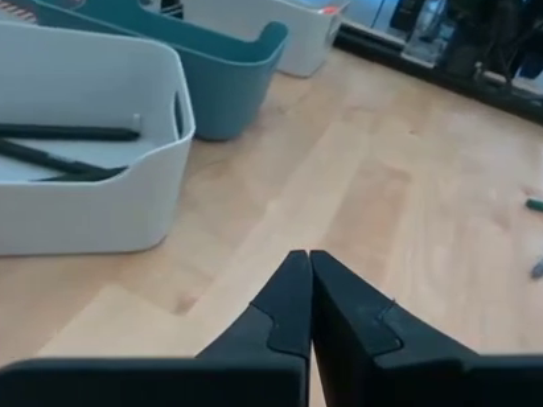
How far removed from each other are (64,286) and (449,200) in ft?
1.03

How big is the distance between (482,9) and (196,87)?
433 millimetres

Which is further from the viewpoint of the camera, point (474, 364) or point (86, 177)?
point (86, 177)

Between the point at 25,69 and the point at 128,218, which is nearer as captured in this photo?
the point at 128,218

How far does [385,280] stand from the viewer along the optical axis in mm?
285

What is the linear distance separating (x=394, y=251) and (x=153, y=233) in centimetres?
16.9

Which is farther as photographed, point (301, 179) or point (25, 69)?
point (301, 179)

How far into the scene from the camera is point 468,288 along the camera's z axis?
0.976 ft

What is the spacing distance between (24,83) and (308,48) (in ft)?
1.02

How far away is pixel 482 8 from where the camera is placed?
0.55 meters

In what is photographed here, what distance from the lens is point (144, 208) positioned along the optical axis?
0.23 m

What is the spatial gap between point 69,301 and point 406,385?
0.21 m

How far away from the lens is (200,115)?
347mm

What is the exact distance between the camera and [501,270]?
0.32m

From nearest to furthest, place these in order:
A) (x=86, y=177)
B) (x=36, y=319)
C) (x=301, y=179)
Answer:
(x=36, y=319), (x=86, y=177), (x=301, y=179)

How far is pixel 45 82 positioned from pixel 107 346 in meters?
0.20

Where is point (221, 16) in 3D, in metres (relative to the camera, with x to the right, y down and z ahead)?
(-0.060, -0.222, 0.504)

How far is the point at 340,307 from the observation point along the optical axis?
75 millimetres

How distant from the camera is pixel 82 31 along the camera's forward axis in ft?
0.93

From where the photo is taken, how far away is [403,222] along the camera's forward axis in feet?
1.12

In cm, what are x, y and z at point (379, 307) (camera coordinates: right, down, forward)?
(1.9, 1.8, 7.5)

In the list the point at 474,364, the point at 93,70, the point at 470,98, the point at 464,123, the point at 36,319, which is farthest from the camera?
the point at 470,98

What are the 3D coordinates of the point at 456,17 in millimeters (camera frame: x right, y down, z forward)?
(259, -260, 591)
